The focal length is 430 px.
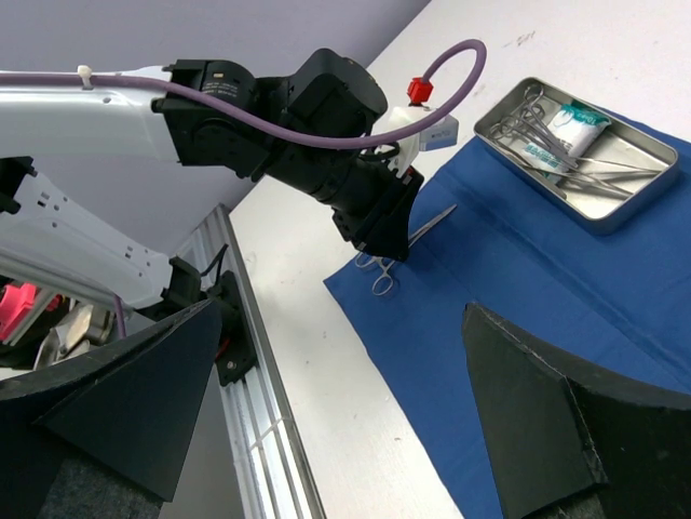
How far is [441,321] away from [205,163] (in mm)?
275

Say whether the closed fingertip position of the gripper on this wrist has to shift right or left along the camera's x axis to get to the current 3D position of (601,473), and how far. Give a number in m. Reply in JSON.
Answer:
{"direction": "right", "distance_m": 0.044}

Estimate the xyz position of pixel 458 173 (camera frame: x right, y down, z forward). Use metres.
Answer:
(0.127, -0.103, 0.517)

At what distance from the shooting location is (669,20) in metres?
0.435

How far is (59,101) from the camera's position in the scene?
12.26 inches

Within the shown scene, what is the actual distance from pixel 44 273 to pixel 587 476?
0.876 metres

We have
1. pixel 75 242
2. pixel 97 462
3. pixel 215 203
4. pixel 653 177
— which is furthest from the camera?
pixel 215 203

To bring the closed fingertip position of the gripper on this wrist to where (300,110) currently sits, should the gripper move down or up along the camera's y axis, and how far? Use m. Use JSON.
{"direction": "up", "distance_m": 0.132}

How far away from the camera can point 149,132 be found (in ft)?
1.065

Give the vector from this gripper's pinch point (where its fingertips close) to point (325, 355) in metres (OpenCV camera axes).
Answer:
(-0.030, 0.101, 0.374)

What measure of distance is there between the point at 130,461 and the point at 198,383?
0.127 feet

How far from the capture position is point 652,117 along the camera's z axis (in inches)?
15.84

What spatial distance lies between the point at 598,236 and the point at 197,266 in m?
0.667

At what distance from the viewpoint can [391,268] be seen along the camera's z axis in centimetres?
51.6

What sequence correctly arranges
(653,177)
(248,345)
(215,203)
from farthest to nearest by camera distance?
(215,203), (248,345), (653,177)

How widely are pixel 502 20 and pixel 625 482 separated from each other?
2.177 ft

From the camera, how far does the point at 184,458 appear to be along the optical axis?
120 mm

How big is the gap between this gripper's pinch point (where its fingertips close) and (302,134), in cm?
21.1

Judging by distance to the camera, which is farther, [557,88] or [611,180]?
[557,88]

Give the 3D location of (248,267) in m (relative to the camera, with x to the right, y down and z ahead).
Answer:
(-0.175, 0.016, 0.706)

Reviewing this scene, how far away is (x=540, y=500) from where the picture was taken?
0.086 metres

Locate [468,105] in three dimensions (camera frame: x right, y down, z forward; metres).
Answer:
(0.151, -0.201, 0.558)

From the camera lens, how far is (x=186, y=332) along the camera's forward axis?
0.398 ft

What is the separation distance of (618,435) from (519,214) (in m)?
0.412

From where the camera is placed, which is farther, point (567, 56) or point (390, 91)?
point (390, 91)

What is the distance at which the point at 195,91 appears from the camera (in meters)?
0.308

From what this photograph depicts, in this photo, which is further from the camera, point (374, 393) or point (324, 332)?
point (324, 332)
